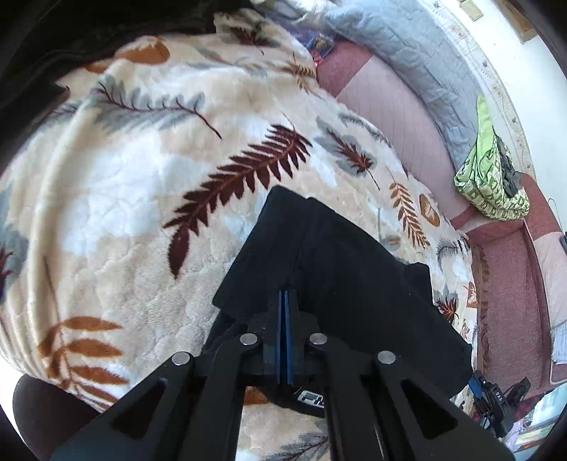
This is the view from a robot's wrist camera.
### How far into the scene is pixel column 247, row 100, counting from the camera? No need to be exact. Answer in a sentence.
Pixel column 247, row 100 appears at a camera distance of 0.21 meters.

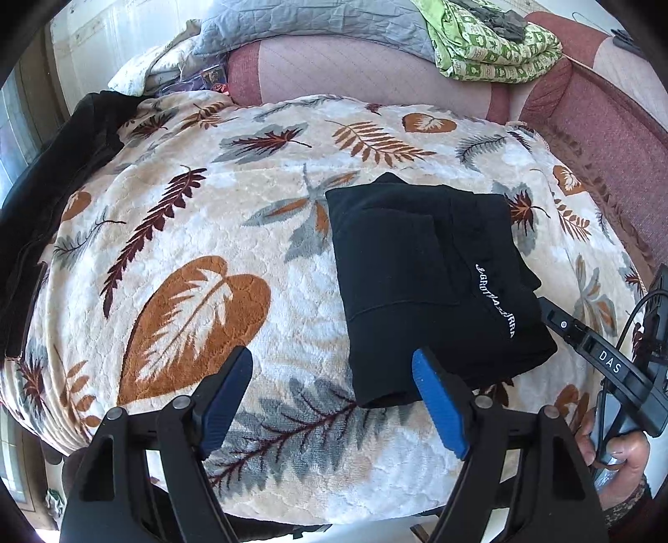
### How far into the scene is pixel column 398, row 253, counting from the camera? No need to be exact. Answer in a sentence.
Pixel column 398, row 253 appears at a camera distance of 0.17 meters.

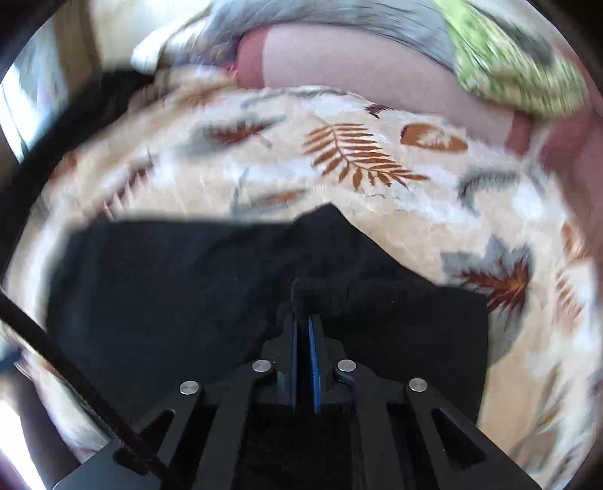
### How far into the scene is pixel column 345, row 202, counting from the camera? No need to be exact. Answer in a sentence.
Pixel column 345, row 202 appears at a camera distance of 0.21 meters.

